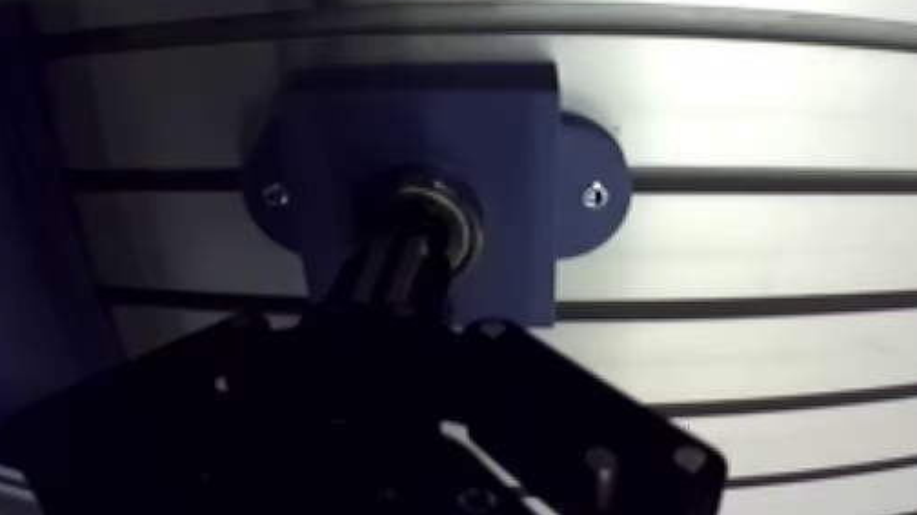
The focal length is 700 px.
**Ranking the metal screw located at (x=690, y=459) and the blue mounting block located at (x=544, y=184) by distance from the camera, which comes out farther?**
The blue mounting block

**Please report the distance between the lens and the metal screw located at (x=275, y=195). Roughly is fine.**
205 millimeters

